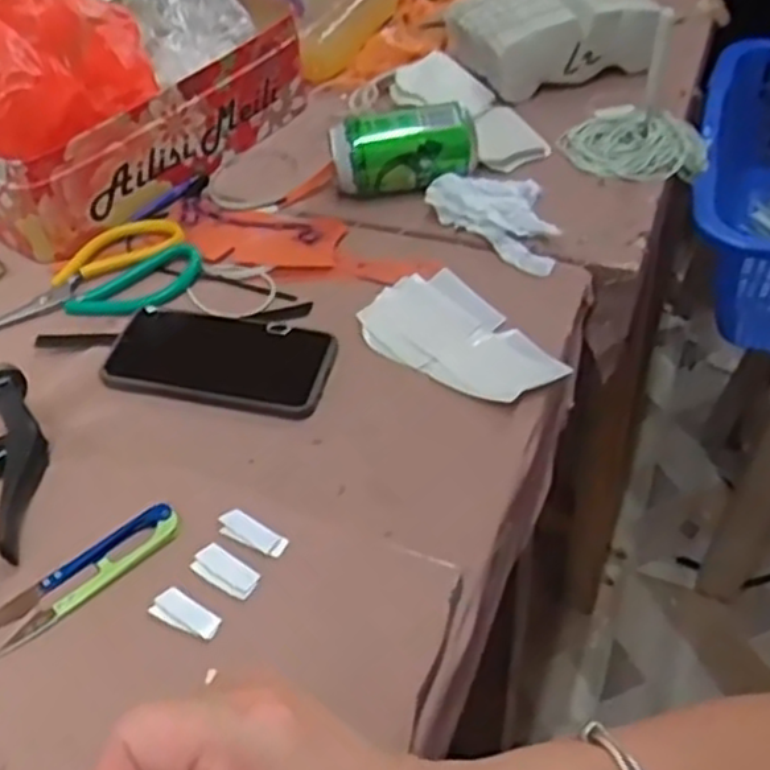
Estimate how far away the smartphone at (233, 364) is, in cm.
64.8
